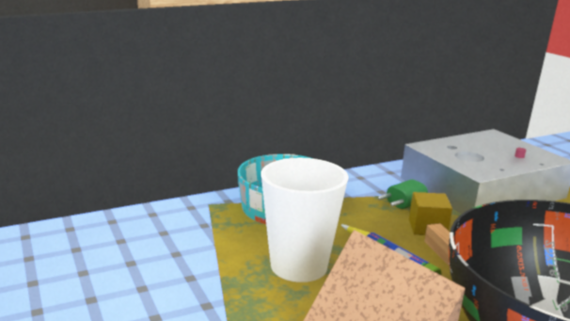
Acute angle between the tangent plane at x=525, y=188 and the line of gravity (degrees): 0
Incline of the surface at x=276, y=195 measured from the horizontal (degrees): 83
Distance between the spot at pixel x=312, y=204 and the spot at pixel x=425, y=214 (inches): 7
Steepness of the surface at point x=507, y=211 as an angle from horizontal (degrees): 86
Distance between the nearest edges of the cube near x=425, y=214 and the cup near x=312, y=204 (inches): 4
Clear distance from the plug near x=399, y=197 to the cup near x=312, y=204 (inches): 5
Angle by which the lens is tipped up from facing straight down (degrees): 68
